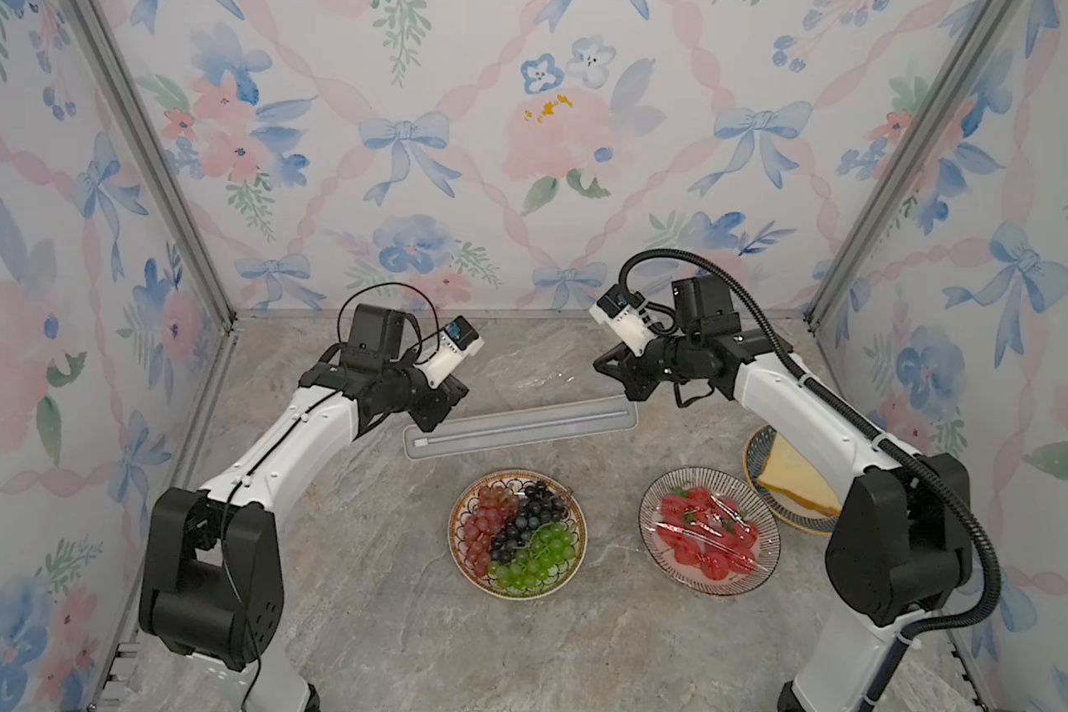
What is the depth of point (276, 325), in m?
1.220
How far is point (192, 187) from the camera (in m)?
1.047
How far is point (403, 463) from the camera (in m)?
1.024
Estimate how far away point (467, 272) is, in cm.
119.9
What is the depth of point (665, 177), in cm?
104.5
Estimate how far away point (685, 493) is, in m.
0.958
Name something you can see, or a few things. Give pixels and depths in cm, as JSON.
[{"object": "glass bowl with striped rim", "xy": [710, 511], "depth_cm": 95.4}, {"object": "round plate with grapes", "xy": [511, 528], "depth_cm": 90.4}, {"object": "mixed colour grapes", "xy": [510, 528], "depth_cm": 90.2}]
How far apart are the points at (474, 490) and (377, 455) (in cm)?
18.7
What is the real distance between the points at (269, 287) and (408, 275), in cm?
28.2
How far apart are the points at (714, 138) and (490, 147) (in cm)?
35.7
